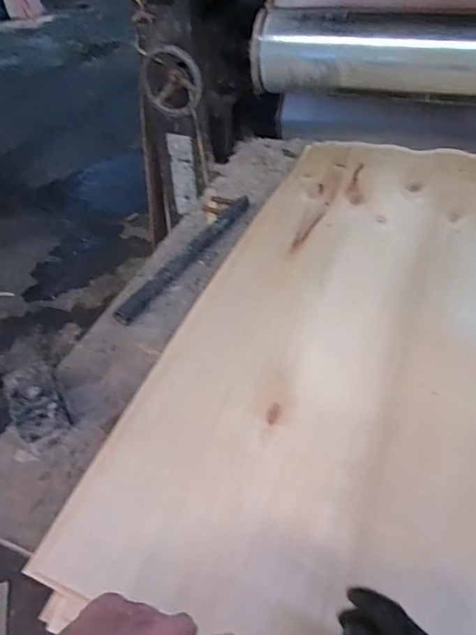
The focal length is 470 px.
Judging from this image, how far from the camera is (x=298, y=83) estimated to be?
124.4 centimetres

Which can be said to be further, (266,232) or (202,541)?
(266,232)

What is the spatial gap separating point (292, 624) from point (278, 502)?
12.8 cm

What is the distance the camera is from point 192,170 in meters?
1.35

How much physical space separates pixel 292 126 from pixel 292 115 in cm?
3.4

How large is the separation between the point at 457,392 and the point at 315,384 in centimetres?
20.0

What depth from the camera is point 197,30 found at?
112.6cm

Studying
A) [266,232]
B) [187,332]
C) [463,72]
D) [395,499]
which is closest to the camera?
[395,499]

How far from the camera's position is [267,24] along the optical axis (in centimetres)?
119.1

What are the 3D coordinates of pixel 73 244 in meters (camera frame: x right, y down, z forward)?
(-0.835, -0.370, 2.375)

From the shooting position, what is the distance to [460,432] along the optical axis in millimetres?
622

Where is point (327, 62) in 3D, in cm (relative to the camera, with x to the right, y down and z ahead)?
(22.7, -64.6, 118.5)

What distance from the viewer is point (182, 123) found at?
4.119 feet

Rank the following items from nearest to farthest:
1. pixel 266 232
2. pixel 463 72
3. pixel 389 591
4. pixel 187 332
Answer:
pixel 389 591, pixel 187 332, pixel 266 232, pixel 463 72

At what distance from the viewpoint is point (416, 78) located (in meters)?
1.15

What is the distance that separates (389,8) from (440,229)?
609 mm

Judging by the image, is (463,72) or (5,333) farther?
(5,333)

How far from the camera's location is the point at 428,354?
28.10 inches

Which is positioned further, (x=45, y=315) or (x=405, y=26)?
(x=45, y=315)

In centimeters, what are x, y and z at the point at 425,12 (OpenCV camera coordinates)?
(45.4, -73.8, 113.3)

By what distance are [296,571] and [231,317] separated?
0.41 m

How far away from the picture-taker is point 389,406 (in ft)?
2.16

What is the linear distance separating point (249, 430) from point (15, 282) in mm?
1967
